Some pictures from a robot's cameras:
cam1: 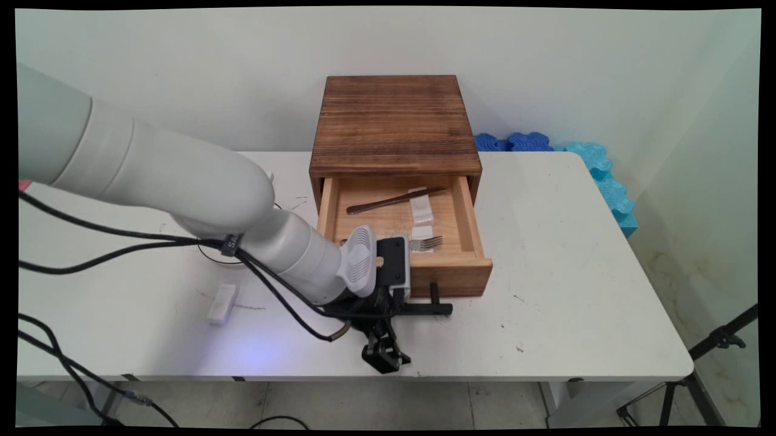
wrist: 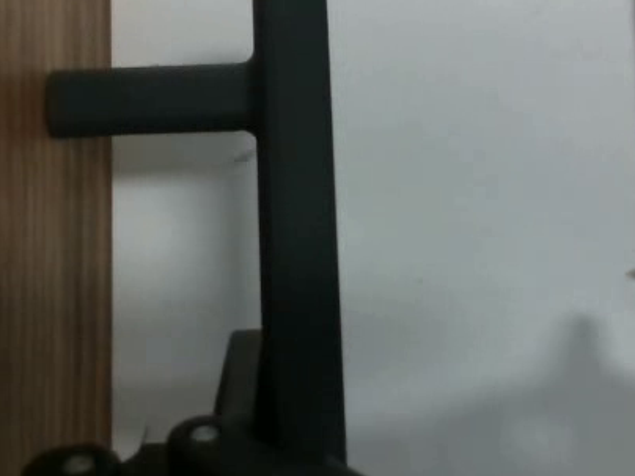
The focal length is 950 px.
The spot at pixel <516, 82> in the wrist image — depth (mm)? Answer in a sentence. It's roughly 251 millimetres from the lens.
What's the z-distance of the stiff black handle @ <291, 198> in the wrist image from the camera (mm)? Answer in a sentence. The depth is 169 millimetres.
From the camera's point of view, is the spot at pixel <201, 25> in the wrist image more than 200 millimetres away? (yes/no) yes
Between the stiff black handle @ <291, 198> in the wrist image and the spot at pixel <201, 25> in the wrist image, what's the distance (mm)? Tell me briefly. ~105 millimetres
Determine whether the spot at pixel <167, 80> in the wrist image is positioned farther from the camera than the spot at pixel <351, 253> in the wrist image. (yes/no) no
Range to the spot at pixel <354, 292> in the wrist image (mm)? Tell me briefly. Roughly 242 millimetres from the viewpoint.
